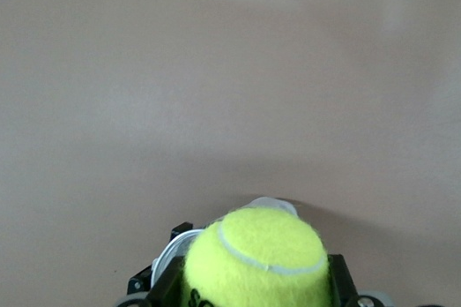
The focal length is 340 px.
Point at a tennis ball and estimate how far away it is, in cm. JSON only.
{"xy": [256, 284], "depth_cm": 11.7}
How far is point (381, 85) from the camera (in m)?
0.398
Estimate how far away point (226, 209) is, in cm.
43.9
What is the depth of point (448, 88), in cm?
37.9
